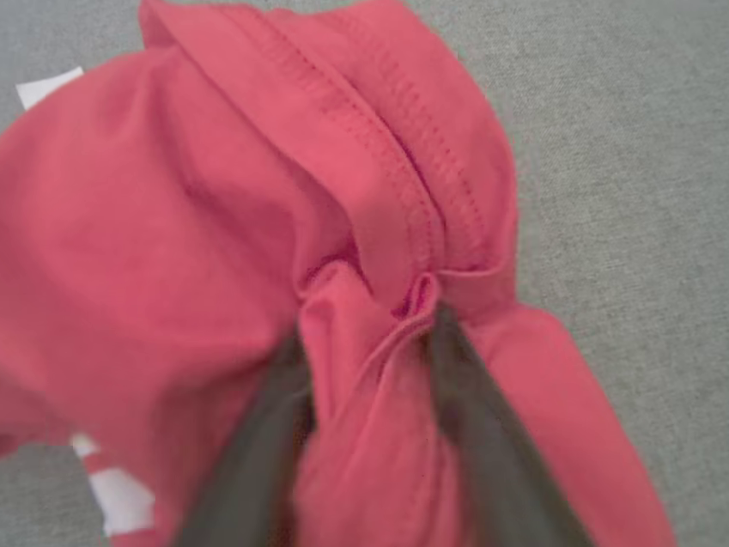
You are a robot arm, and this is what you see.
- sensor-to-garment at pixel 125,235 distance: 8.8 centimetres
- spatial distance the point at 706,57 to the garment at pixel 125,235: 21.2 centimetres
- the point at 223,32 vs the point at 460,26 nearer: the point at 223,32
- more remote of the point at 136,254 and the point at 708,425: the point at 708,425
